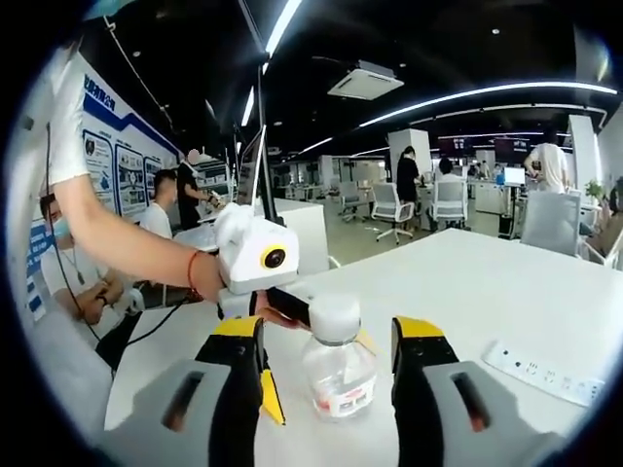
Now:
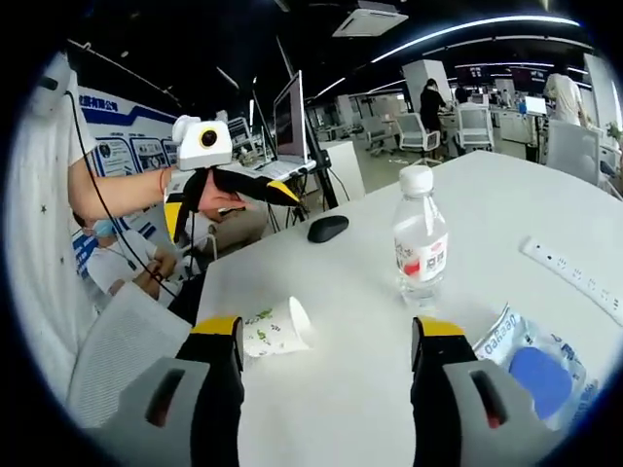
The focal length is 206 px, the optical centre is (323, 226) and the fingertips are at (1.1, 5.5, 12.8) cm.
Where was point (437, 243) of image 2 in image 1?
[356, 390]
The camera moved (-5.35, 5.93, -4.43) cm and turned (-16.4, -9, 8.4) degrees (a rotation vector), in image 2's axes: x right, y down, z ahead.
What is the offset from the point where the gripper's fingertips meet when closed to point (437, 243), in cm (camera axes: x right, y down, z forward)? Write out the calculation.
Match in image 1: (356, 390)
Lens distortion: too large to triangulate
Depth ~ 17.5 cm
Right of the camera ~ 11.0 cm
Down from the camera ~ 1.7 cm
From the fingertips = (right, down, depth) - fingertips = (11.0, 1.7, 17.5) - (1.1, 5.5, 12.8) = (9.9, -3.8, 4.7) cm
Between the fingers? no
